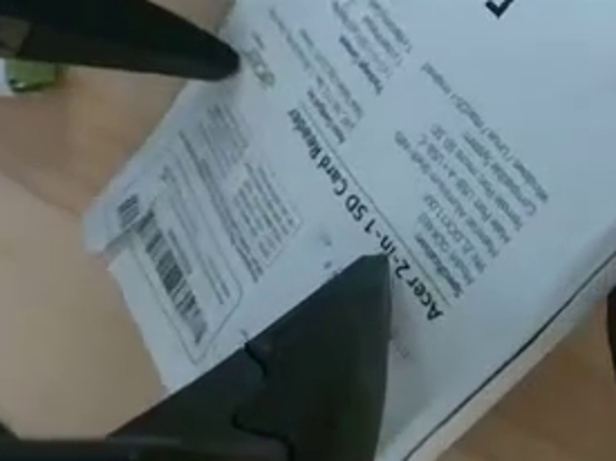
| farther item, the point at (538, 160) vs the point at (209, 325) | point at (209, 325) |
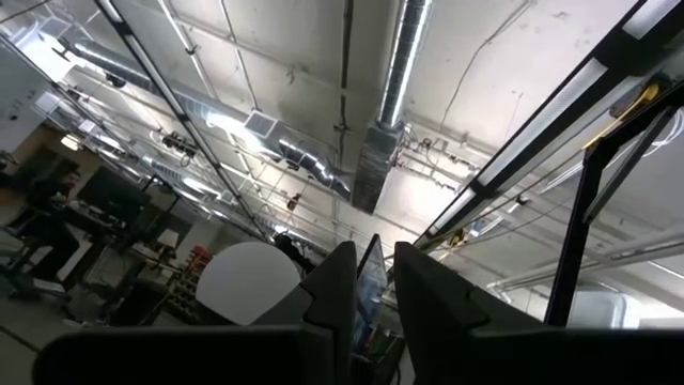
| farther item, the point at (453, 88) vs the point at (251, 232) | point at (251, 232) |
